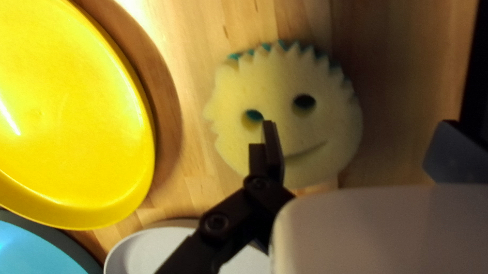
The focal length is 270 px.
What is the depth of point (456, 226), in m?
0.066
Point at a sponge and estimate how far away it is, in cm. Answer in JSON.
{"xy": [282, 86], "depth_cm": 16.1}
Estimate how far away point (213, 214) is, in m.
0.096
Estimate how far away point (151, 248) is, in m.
0.314
